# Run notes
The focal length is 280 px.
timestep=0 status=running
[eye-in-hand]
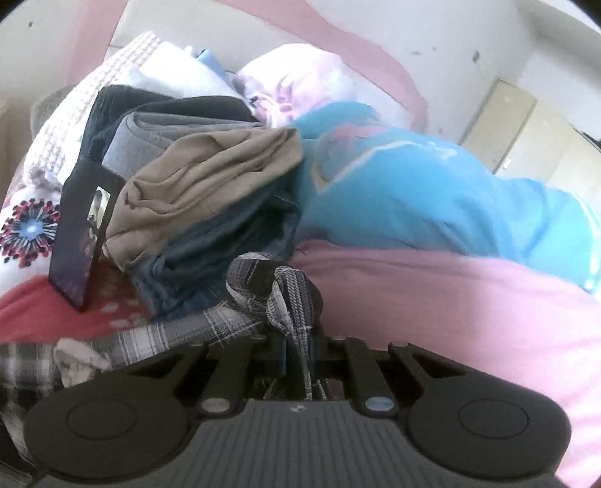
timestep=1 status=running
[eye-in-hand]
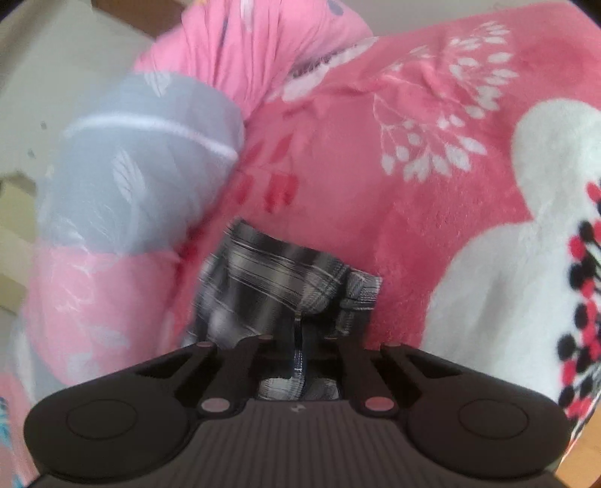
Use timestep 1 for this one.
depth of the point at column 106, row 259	27.8 cm
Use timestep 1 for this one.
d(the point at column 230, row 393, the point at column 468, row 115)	20.4 cm
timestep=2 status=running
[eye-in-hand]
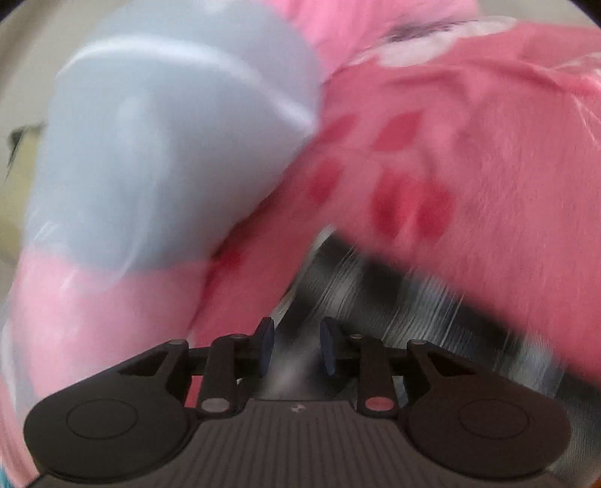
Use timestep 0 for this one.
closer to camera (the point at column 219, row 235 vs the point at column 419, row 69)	the point at column 219, row 235
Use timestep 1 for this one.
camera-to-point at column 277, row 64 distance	38.1 cm
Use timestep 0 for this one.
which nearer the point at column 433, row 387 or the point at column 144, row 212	the point at column 433, row 387
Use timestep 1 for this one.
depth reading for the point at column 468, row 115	14.6 cm
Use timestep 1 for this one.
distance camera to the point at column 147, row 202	29.7 cm
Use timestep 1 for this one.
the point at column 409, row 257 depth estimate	15.7 cm
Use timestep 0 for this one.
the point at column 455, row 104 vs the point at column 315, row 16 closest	the point at column 315, row 16
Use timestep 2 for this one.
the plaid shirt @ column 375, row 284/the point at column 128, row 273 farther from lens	the point at column 128, row 273
